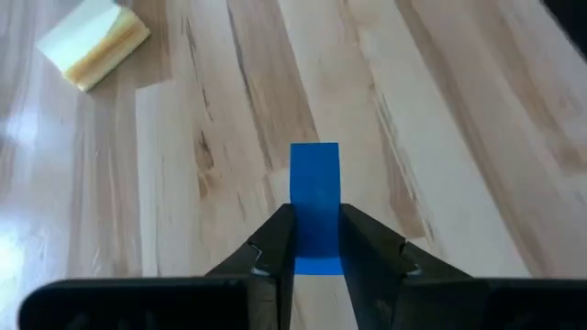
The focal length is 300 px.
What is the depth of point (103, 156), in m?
0.228
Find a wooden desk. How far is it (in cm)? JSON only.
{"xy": [440, 137], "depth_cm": 19.3}
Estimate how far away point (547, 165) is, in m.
0.178
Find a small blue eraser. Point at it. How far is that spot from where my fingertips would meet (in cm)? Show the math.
Where the fingertips would meet: pixel (323, 219), depth ≈ 11.0 cm
Small blue eraser: pixel (315, 203), depth ≈ 10.3 cm
Ahead = object depth − fingertip depth = 10.3 − 11.0 = -0.7 cm
Right of the fingertips ≈ -0.3 cm
Down from the fingertips ≈ -0.6 cm
Straight-line distance = √(ahead² + right² + down²) = √((-0.7)² + (-0.3)² + (-0.6)²) = 1.0 cm
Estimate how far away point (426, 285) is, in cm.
5.1
